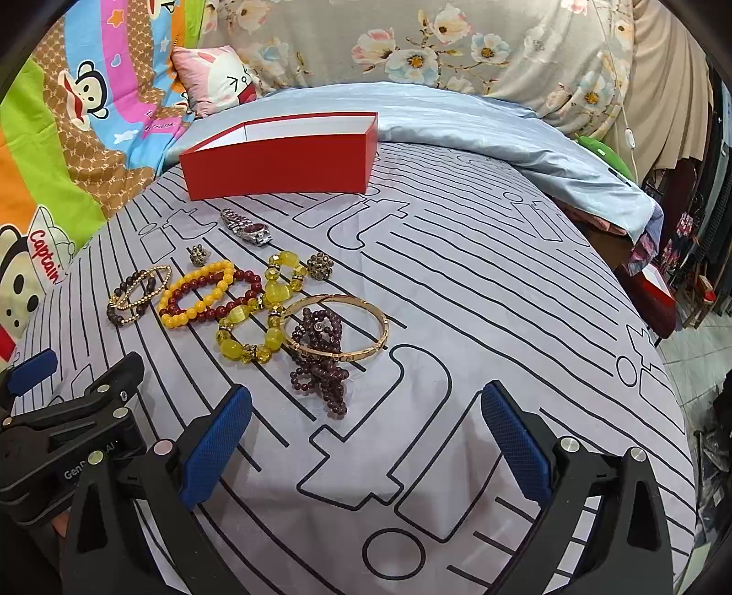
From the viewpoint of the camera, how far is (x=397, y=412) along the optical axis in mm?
129

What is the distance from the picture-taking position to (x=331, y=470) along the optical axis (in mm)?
108

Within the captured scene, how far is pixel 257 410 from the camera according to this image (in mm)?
127

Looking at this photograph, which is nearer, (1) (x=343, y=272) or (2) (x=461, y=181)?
(1) (x=343, y=272)

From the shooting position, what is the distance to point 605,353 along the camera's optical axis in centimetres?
14.6

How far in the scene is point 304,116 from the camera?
36.5cm

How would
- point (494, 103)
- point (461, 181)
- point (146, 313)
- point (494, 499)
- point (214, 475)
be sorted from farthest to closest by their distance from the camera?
point (494, 103), point (461, 181), point (146, 313), point (494, 499), point (214, 475)

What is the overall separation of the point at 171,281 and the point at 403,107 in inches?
26.61

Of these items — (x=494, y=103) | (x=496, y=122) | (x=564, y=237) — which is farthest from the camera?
(x=494, y=103)

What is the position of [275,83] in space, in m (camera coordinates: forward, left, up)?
(0.903, 0.403, 0.978)

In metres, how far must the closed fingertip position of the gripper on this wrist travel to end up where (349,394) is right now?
0.013

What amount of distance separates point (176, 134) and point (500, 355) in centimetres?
76.4

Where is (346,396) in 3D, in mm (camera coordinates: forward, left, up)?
(135, 11, -43)

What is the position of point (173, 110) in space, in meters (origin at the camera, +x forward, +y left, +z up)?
(0.527, 0.572, 0.579)

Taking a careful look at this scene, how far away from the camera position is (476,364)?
14.6cm

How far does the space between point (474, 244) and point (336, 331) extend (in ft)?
0.478

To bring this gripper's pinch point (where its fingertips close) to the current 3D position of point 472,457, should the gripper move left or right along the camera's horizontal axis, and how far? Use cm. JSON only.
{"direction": "right", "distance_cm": 4.7}

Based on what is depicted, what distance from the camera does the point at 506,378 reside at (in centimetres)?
13.9

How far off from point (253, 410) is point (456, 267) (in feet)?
0.539

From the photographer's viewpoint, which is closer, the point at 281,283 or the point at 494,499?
the point at 494,499

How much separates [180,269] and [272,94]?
1121mm

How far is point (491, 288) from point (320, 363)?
12.8 cm

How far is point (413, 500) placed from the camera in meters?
0.100

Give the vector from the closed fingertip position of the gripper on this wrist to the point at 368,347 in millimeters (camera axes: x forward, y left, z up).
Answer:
(21, 1, 15)

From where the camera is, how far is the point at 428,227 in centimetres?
23.7

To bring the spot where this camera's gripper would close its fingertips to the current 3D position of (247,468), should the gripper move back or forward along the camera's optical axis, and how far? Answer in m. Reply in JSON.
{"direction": "back", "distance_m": 0.024}

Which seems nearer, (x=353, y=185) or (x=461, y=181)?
(x=353, y=185)
